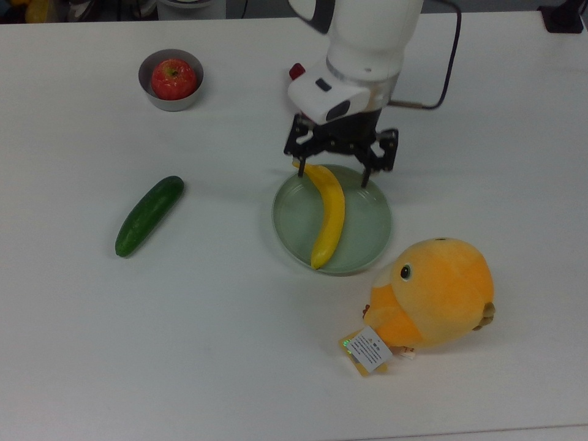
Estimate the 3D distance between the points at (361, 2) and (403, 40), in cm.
6.7
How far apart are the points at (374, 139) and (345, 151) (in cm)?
4.4
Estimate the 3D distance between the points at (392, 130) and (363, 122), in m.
0.075
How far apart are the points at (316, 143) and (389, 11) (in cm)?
24.6
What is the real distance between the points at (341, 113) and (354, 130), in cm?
5.8
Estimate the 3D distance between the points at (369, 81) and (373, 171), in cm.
18.1
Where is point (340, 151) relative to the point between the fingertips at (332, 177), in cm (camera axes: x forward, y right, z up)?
-6.0, 0.0, 3.2
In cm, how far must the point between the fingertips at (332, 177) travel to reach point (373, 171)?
6.8
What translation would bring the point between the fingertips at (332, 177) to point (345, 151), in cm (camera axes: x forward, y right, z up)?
-6.2, 0.6, 3.1
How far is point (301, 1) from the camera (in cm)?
61.6
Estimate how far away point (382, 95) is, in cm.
63.6
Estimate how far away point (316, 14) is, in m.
0.605
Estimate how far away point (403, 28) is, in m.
0.563
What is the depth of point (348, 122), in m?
0.674
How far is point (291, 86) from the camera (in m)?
0.642
